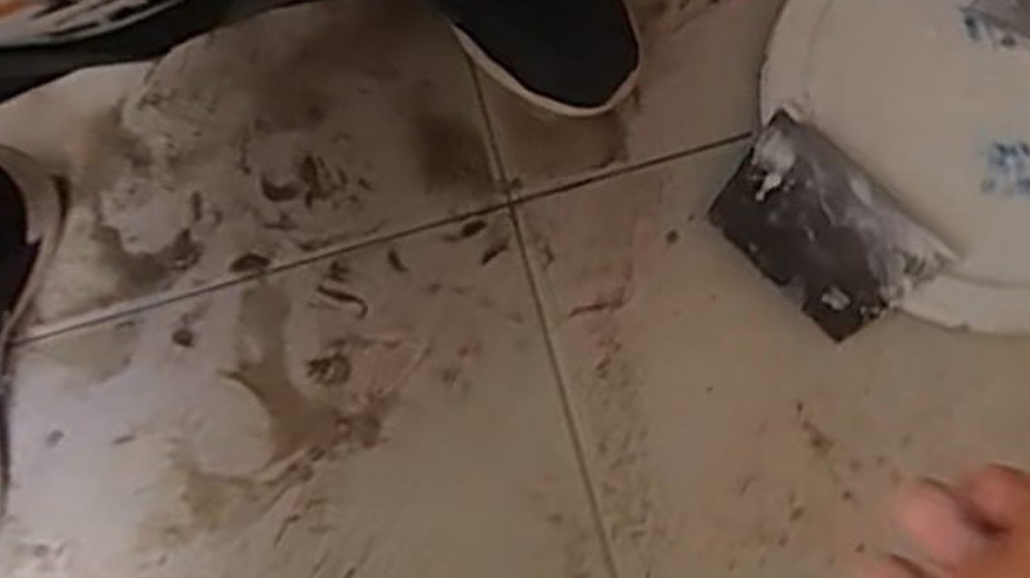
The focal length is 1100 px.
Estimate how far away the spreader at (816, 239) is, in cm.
69.6
